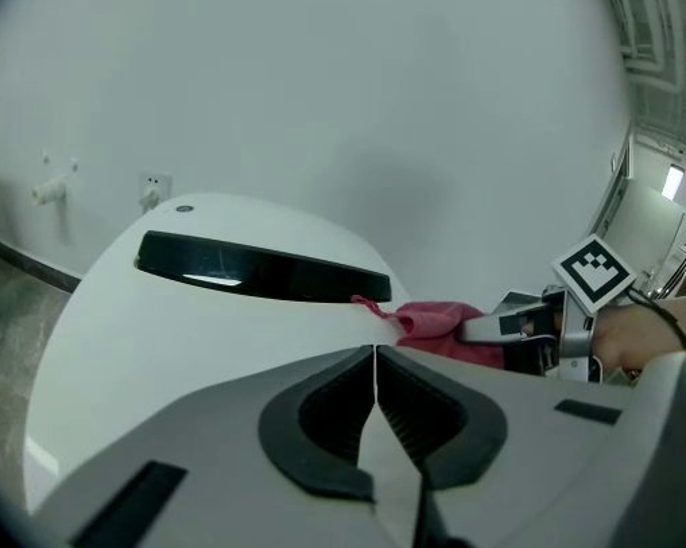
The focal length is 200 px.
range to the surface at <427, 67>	30.9 centimeters
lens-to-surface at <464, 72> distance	31.4 centimeters
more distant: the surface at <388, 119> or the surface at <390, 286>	The surface at <388, 119>
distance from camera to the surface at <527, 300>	125.0 centimeters
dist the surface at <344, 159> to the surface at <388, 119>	14.3 centimeters
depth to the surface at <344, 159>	42.2 centimeters
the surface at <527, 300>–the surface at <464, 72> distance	168.5 centimeters
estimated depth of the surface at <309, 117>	35.4 centimeters
